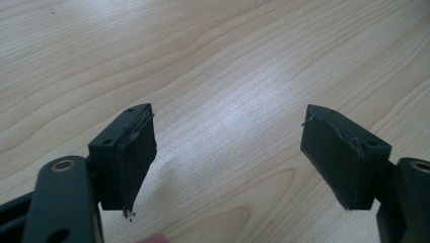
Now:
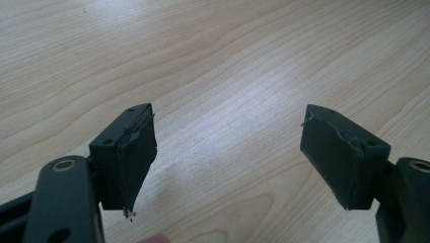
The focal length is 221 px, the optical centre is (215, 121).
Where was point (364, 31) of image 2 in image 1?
[352, 28]
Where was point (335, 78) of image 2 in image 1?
[320, 78]
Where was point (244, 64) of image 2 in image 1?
[223, 65]
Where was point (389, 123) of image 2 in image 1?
[378, 125]
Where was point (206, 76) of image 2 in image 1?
[181, 79]
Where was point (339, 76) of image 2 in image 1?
[324, 76]
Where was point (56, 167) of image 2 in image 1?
on the gripper
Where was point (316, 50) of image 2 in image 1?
[301, 48]
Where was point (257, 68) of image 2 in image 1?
[236, 69]
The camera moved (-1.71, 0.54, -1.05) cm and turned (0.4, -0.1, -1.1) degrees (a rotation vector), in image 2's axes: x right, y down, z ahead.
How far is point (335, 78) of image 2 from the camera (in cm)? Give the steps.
Same point in image 1: (320, 78)
Lens distortion: small
Without the rotation = (320, 78) rotated by (-0.4, 0.1, 1.1) degrees = (321, 82)
Disparity in x = 321 - 335 = -14 px
Pixels from centre = 321 - 215 = 106 px
Depth = (focal length * move right - pixels from centre * move ahead) / disparity = (221 * (-1.71) - 106 * (-1.05)) / (-14) = (-377.91 - (-111.3)) / (-14) = -266.61 / (-14) = 19.0 cm
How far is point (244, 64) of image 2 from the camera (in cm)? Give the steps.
Same point in image 1: (223, 65)
Lens distortion: small
Without the rotation = (223, 65) rotated by (-0.4, 0.1, 1.1) degrees = (224, 67)
Disparity in x = 224 - 244 = -20 px
Pixels from centre = 224 - 215 = 9 px
Depth = (focal length * move right - pixels from centre * move ahead) / disparity = (221 * (-1.71) - 9 * (-1.05)) / (-20) = (-377.91 - (-9.45)) / (-20) = -368.46 / (-20) = 18.4 cm
